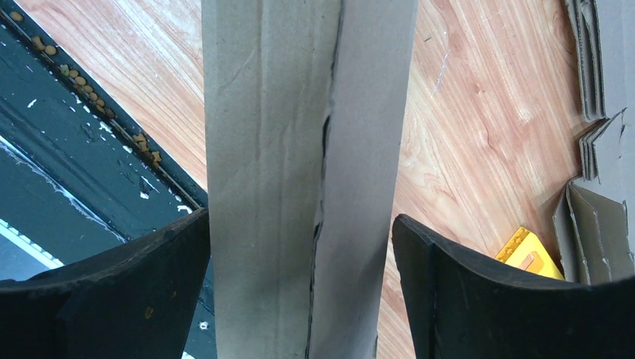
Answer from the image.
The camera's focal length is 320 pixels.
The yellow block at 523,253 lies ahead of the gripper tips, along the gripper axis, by 0.088 meters.
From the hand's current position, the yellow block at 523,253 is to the right.
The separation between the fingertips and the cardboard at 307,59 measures 0.078 meters.
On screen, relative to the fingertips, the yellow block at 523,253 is lower.
